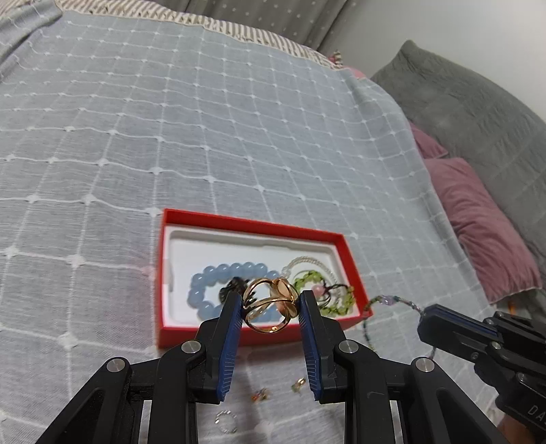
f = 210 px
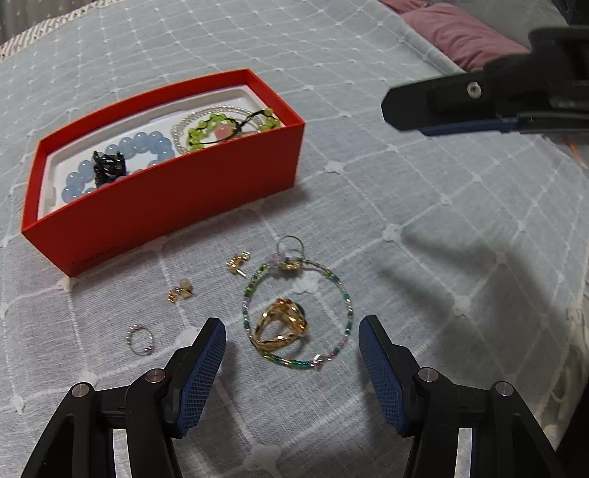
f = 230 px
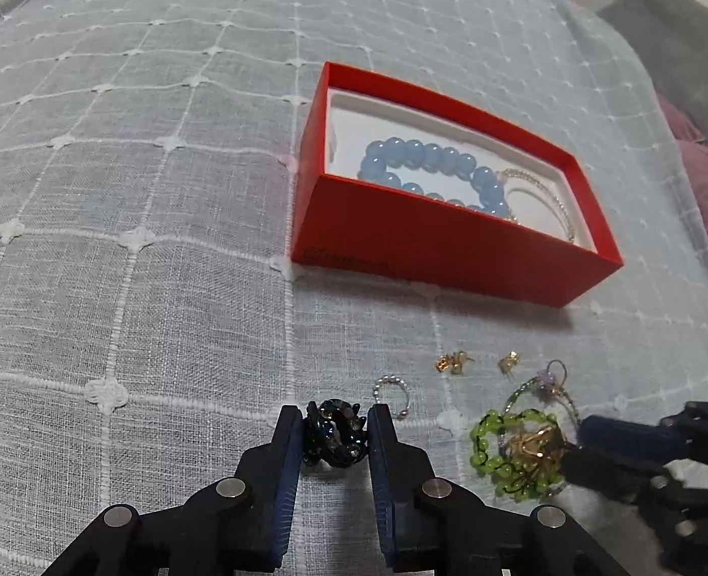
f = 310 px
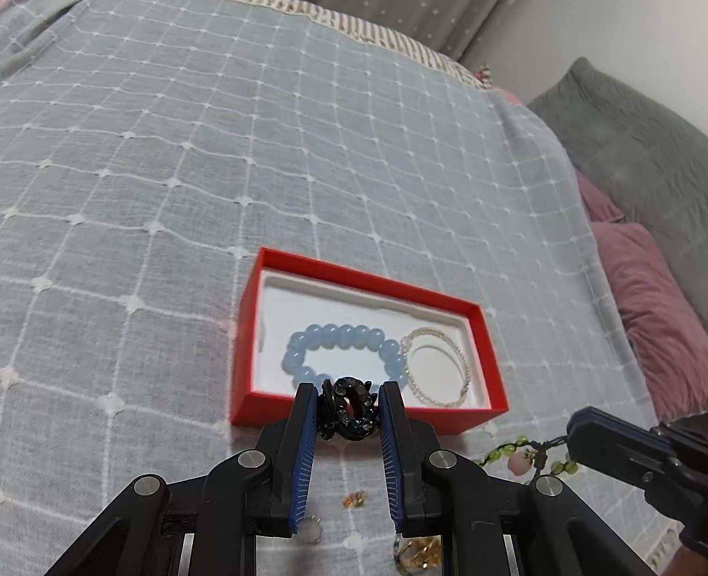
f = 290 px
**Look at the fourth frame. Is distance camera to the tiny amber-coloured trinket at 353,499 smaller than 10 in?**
yes

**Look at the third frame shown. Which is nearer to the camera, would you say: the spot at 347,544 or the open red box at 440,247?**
the spot at 347,544

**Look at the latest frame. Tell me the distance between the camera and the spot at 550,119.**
48.0 in

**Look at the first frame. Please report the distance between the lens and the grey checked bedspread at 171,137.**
13.3 in

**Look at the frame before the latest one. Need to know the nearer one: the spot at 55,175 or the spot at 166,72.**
the spot at 55,175

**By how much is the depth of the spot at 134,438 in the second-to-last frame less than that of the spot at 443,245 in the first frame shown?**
16.1 in

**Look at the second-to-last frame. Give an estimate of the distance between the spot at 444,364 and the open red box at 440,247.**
2.1 in

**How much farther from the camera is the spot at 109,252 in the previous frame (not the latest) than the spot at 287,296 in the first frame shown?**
0.8 in

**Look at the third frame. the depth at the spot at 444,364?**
6.6 in

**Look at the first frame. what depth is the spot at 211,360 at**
2.9 in

